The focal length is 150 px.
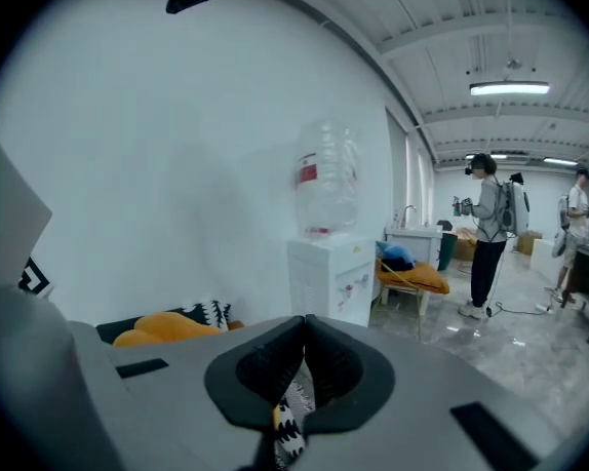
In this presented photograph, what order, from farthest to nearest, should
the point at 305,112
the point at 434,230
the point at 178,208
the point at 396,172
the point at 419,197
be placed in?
1. the point at 419,197
2. the point at 396,172
3. the point at 434,230
4. the point at 305,112
5. the point at 178,208

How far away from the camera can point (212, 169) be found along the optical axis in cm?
52.0

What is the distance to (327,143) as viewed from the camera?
0.558 m

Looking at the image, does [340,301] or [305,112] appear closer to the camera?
[340,301]

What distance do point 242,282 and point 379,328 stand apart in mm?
1251

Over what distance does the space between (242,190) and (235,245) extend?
0.721 feet

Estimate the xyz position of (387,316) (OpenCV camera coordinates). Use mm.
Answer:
(900, 795, 1261)

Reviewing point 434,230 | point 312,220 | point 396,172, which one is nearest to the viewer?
point 312,220

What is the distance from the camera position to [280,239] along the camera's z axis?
71.2 centimetres

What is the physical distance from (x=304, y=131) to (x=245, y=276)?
66.7cm

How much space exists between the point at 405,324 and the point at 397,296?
562mm

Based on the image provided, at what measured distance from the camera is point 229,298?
1.920 feet

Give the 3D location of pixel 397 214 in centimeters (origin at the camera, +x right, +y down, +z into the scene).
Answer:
(103.8, -21.4, 137.8)

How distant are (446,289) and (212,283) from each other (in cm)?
136.4

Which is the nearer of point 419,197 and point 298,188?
point 298,188

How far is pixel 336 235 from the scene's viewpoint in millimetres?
611

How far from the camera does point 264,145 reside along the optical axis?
62.4 cm

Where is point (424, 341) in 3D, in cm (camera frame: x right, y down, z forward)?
(101.7, 84.0, 84.0)

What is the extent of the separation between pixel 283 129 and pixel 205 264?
0.684m

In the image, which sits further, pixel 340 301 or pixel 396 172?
pixel 396 172

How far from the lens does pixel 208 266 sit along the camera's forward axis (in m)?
0.538

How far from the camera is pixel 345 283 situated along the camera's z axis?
0.563 metres

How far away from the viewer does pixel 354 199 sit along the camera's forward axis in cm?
61.5
